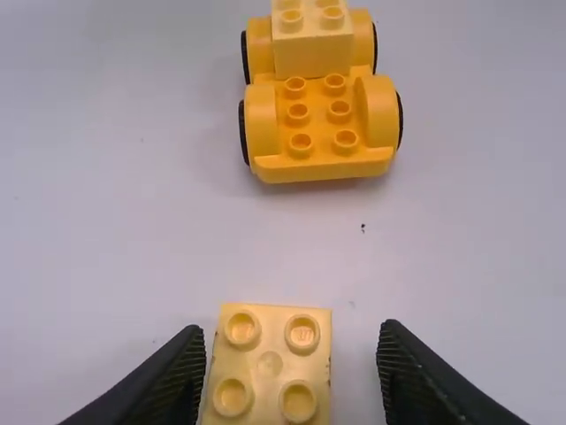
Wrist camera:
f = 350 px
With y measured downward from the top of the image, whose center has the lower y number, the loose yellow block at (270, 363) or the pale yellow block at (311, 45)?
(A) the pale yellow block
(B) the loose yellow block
A

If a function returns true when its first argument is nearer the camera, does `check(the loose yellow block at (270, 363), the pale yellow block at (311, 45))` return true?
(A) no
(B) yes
B

